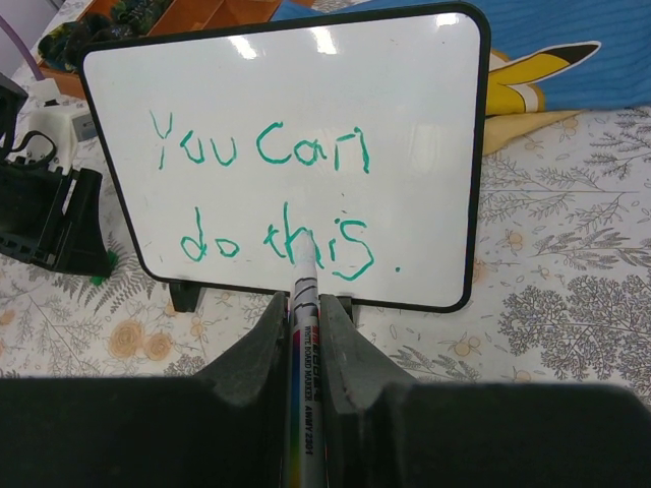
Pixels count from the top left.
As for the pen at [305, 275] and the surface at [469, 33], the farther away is the surface at [469, 33].
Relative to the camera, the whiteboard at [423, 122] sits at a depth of 11.0in.
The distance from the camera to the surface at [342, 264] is 13.8in.
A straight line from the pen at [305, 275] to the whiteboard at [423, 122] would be 6.5in long.
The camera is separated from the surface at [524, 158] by 16.1in.
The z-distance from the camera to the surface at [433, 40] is 10.0in.
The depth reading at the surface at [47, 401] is 1.2in.
